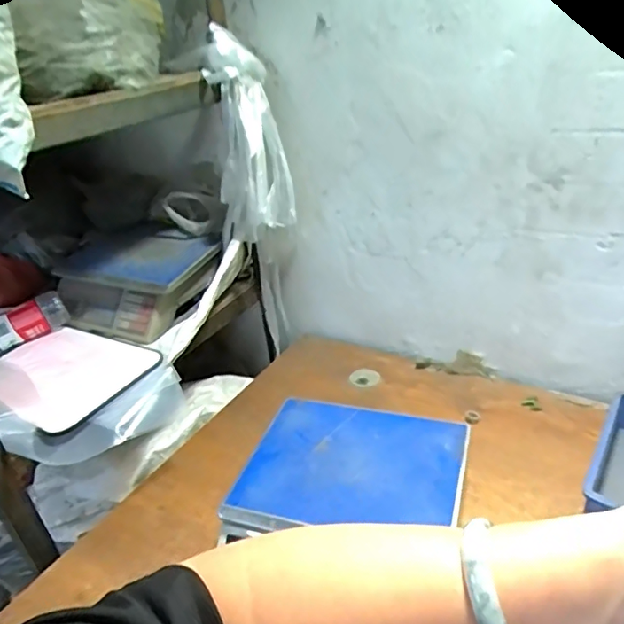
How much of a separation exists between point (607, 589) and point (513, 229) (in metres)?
0.731

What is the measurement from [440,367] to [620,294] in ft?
1.081

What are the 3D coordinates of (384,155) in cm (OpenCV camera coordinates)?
(12.6, -27.4, 92.0)

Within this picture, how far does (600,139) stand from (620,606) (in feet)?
2.302

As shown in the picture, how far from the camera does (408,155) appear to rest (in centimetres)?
90.4

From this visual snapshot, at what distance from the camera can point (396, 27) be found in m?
0.819

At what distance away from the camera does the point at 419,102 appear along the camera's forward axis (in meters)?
0.868

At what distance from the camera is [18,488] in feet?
2.336

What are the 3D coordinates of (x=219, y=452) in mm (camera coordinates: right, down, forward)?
(-154, 233, 872)

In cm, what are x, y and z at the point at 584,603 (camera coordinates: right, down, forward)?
(10.2, 10.9, 19.8)

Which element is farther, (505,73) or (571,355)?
(571,355)

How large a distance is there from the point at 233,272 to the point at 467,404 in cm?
48.7

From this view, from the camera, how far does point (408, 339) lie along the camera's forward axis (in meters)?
1.065

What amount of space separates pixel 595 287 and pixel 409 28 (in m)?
0.496

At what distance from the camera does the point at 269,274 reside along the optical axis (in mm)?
1066

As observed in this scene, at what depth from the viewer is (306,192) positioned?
101.0cm

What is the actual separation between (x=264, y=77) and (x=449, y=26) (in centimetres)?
32.3

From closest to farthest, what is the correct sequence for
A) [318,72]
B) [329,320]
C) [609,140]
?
1. [609,140]
2. [318,72]
3. [329,320]

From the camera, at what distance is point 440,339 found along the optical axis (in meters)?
1.018

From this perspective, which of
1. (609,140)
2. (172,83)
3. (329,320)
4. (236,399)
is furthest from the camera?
(329,320)

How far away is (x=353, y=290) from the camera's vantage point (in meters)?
1.100

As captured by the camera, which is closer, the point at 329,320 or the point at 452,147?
the point at 452,147
